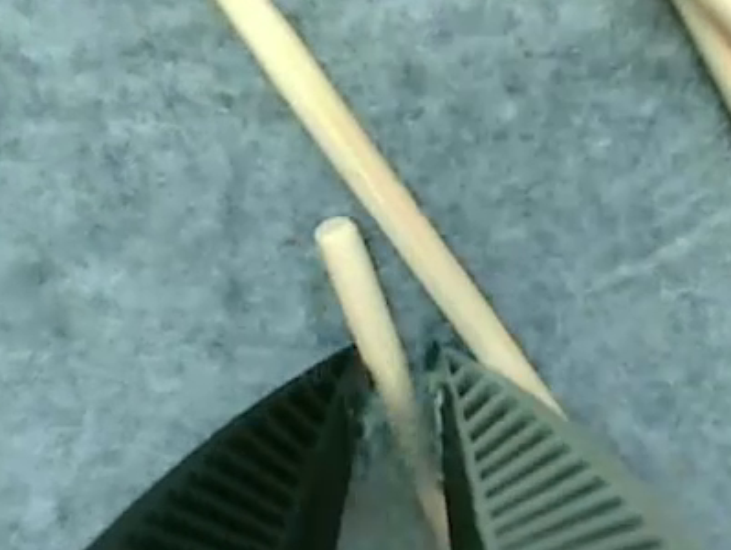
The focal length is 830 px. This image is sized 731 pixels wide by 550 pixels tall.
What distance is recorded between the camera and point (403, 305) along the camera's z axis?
122 mm

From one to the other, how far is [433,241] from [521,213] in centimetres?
1.3

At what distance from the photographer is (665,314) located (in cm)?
11.8

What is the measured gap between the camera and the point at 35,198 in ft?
0.387

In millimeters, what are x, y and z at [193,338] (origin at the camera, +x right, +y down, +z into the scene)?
(-26, 9, 127)

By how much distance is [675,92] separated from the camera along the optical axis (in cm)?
10.3

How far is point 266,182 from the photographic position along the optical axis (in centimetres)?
11.4

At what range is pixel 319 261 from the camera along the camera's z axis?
0.119 m

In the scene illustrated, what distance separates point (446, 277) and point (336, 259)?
1.6 cm

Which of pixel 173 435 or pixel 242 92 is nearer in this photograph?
pixel 242 92

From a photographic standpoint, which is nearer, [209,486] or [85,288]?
[209,486]

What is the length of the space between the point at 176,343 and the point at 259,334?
0.013 metres

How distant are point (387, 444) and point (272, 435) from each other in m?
0.031

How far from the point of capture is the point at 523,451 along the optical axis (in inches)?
4.00

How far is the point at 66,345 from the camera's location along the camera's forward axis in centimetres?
12.9

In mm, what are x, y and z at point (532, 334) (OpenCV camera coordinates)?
(25, 9, 122)

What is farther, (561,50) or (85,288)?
(85,288)
